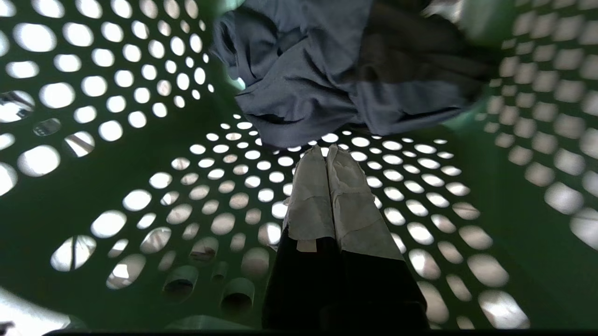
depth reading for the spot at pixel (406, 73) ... 0.250 m
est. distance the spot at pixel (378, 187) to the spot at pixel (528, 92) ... 0.135 m
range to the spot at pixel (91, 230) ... 0.215 m
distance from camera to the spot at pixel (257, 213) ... 0.239 m
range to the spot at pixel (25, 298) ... 0.169 m
